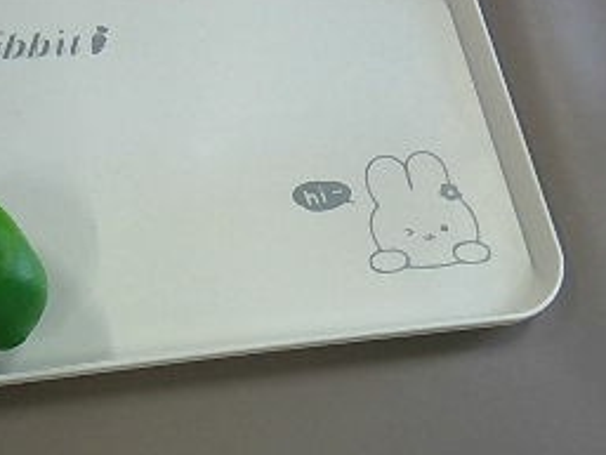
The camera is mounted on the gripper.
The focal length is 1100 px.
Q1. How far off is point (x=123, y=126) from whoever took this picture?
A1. ~20.1 inches

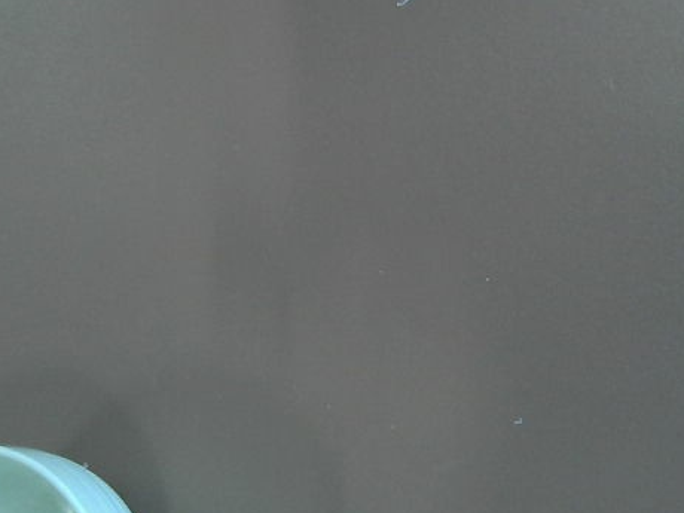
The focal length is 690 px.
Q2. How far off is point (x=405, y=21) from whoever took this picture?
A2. ~11.5 inches

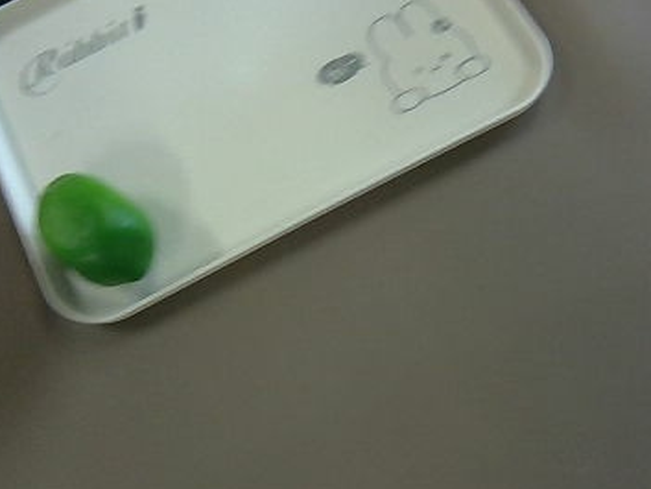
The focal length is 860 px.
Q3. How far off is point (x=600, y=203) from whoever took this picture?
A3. ~17.1 inches

